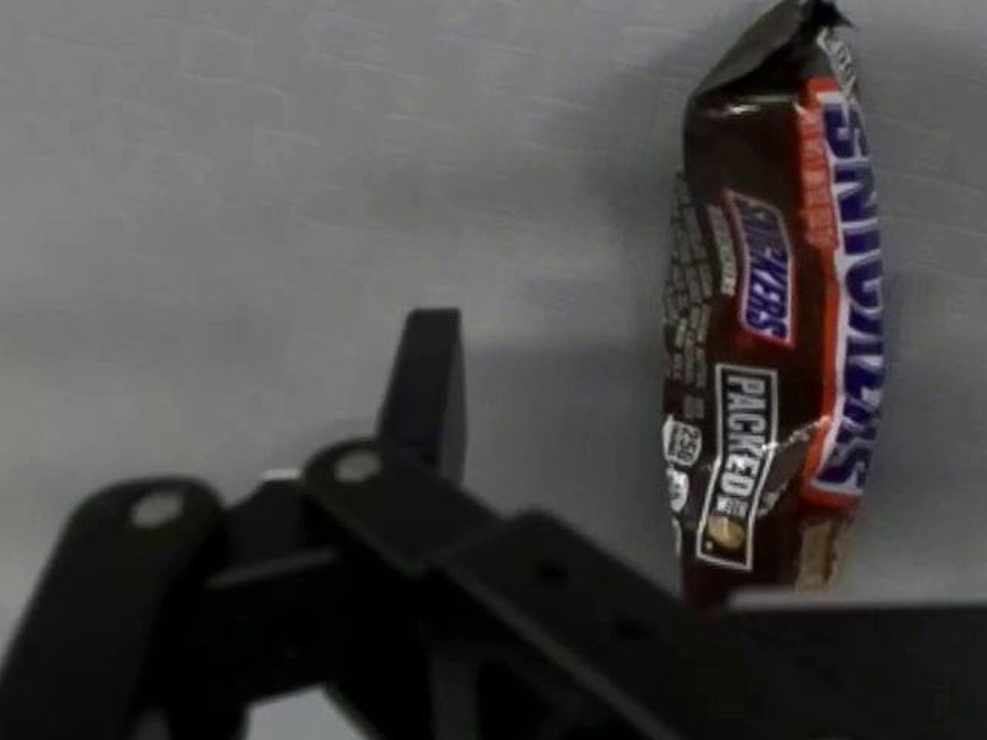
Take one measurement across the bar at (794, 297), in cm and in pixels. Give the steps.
Actual span: about 3.8 cm
Opposite edges: (662, 297), (883, 297)
Apparent span = 883 - 662 = 221 px
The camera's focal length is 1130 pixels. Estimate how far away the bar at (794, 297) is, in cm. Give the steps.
Depth = focal length * actual span / apparent span = 1130 * 3.8 / 221 = 19.4 cm
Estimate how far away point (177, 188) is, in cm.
22.5
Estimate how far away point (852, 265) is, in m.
0.18
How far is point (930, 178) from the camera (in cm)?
19.6
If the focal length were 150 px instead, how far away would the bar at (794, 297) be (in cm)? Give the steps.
Depth = focal length * actual span / apparent span = 150 * 3.8 / 221 = 2.6 cm
